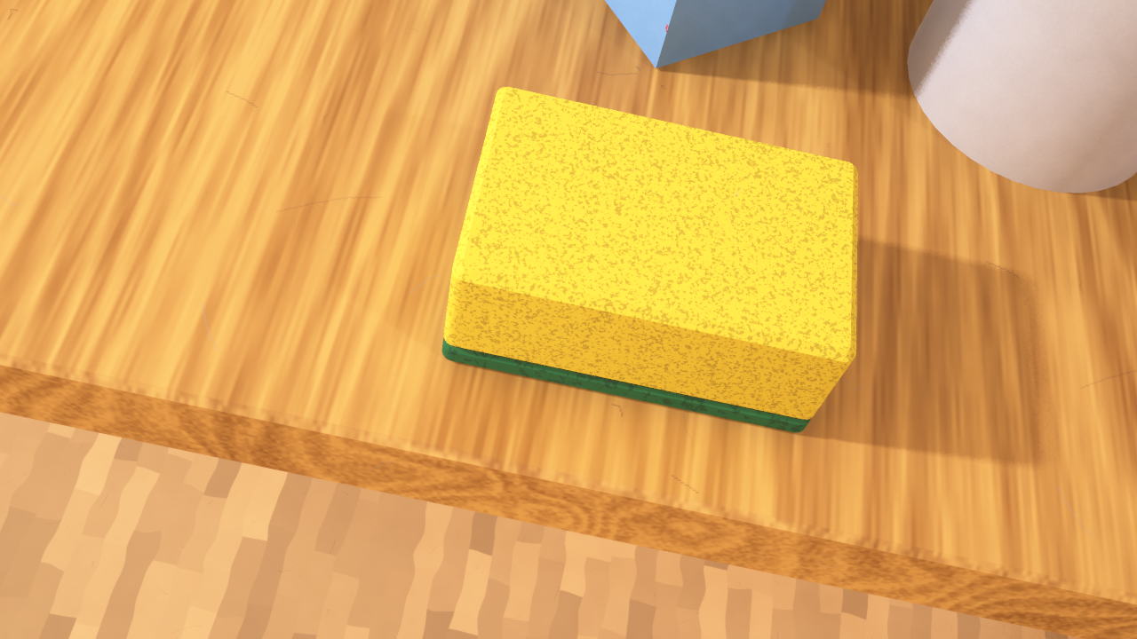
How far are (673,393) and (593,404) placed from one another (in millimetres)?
20

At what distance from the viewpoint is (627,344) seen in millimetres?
266

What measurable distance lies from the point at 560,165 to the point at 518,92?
0.079 ft

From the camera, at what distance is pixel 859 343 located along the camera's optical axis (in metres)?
0.307

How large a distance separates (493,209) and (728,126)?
0.105 m

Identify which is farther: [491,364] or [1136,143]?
[1136,143]

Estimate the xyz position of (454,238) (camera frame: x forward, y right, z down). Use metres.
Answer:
(0.304, -0.030, -0.021)

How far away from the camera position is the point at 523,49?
0.345 meters

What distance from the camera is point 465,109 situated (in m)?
0.329

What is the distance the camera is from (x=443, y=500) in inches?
11.51

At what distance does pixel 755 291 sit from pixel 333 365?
0.331 feet

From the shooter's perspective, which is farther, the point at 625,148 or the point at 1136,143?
the point at 1136,143

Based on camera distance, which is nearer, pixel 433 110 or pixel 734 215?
pixel 734 215

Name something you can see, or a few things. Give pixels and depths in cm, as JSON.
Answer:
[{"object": "sponge", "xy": [656, 263], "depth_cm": 26.3}]

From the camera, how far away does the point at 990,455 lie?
0.294m

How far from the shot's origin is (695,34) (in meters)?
0.344

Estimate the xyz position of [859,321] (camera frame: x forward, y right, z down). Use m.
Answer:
(0.310, 0.077, 0.001)

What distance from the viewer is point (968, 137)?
1.134 feet
